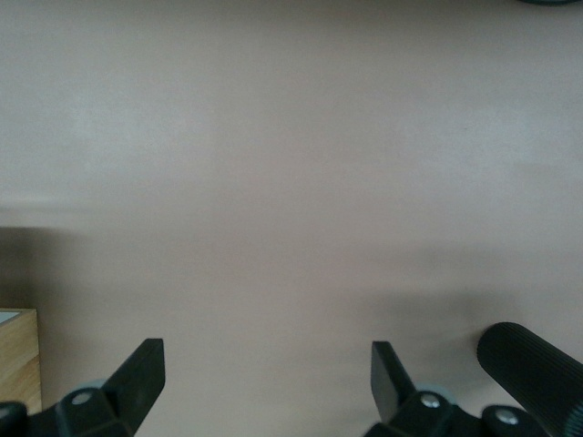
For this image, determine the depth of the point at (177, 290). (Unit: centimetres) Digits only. 54.6
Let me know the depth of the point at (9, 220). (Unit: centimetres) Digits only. 52.6
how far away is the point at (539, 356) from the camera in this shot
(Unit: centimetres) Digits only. 45.7
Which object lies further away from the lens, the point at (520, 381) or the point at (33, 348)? point at (33, 348)
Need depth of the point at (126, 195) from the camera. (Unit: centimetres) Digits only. 52.6
